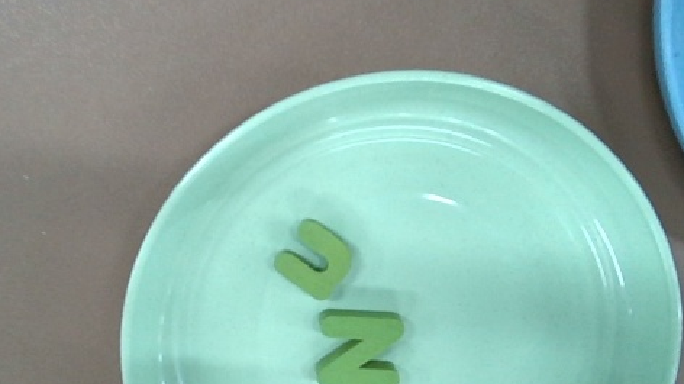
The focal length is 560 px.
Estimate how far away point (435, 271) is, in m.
0.213
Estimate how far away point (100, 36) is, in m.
0.196
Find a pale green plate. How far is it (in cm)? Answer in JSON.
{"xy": [547, 352], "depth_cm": 22.2}
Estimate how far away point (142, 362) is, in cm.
19.8
